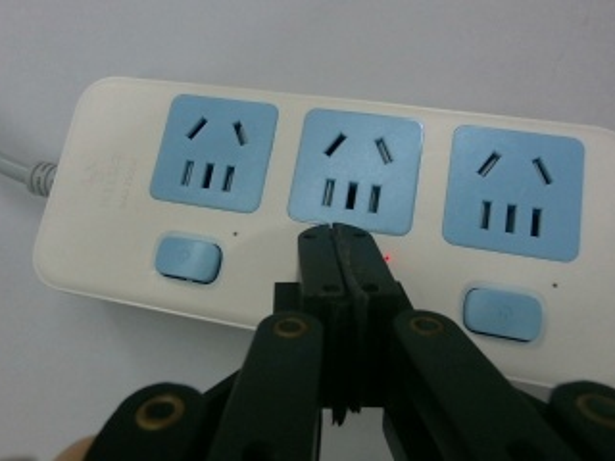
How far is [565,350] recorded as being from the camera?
0.103 meters

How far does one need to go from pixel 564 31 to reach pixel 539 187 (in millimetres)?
82

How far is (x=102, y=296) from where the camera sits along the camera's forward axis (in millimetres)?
118

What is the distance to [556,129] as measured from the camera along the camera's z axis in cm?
11.5

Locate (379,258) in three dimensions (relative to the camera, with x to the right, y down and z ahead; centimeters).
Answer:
(1.5, 0.6, 8.6)

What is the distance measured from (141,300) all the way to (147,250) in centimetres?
1.4

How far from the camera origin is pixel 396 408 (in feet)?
0.242

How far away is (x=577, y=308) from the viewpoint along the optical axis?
105mm

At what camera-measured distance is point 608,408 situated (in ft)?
0.185

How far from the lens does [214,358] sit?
0.139 metres

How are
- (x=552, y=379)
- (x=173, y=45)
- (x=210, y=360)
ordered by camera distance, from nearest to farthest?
1. (x=552, y=379)
2. (x=210, y=360)
3. (x=173, y=45)

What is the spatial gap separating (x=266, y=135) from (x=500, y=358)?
8.7cm

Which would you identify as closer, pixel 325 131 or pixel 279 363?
pixel 279 363

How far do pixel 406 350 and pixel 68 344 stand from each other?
129 millimetres

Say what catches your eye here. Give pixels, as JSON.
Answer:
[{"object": "tiny red light", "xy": [389, 258]}]

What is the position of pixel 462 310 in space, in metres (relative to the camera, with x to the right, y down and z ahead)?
(0.039, 0.020, 0.107)

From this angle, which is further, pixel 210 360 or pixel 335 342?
pixel 210 360

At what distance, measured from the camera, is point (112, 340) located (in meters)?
0.144
